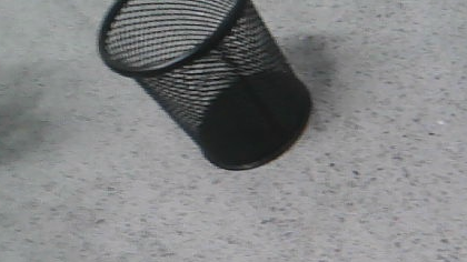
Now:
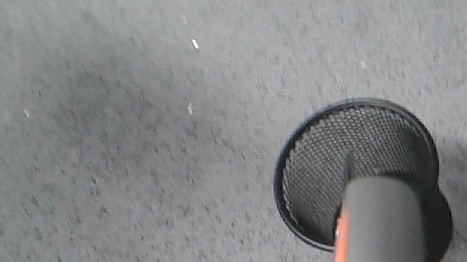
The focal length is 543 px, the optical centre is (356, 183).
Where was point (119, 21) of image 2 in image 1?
out of view
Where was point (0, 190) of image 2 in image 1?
out of view
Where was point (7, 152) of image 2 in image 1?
out of view
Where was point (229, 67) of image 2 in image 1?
[77, 61]
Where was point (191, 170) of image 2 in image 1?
[49, 152]
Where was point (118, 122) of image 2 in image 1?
out of view
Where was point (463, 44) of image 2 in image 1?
out of view
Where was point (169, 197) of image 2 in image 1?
[28, 181]
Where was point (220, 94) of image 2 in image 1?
[71, 84]
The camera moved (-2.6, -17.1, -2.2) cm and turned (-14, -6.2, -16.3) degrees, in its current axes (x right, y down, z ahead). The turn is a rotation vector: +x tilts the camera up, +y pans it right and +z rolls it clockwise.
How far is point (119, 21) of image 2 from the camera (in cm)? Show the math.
Match in image 1: out of view, so can't triangulate
Estimated depth ≈ 52.3 cm
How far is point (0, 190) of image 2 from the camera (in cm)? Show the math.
Match in image 1: out of view, so can't triangulate
Estimated depth ≈ 47.6 cm
